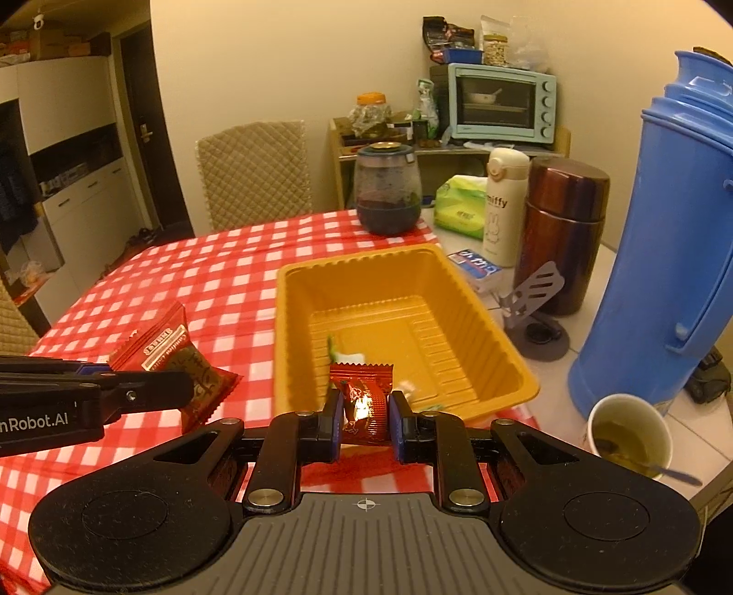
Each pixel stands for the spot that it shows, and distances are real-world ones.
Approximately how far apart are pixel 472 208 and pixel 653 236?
42.8 centimetres

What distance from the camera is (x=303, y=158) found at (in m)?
1.171

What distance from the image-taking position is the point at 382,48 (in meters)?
1.097

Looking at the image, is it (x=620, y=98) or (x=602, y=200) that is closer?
(x=602, y=200)

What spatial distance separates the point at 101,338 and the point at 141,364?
463 mm

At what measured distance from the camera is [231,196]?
1.196 metres

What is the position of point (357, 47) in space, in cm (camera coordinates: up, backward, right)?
(110.3, -108.9, -3.4)

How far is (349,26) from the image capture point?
103.0cm

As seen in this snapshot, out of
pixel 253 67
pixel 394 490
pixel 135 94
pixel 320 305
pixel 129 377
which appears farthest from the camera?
pixel 135 94

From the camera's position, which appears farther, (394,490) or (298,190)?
(298,190)

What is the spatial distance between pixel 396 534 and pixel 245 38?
1.604 m

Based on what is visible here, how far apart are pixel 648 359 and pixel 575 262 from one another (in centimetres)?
18.5

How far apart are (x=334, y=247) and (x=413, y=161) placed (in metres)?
0.211

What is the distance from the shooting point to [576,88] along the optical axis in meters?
0.857

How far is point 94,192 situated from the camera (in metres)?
1.951

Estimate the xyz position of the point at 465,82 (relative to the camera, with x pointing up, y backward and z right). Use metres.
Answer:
(0.830, -0.971, 0.354)

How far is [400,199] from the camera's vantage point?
0.579 metres

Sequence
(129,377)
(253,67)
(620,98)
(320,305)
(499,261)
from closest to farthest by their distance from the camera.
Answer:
(129,377), (320,305), (499,261), (620,98), (253,67)

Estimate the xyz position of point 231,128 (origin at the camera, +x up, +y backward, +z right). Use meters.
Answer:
(0.701, -1.072, -0.500)

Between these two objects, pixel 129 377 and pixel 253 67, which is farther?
pixel 253 67

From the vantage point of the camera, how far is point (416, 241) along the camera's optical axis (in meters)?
0.600

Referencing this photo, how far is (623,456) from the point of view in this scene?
8.61 inches

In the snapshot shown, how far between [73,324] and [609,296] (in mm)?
842
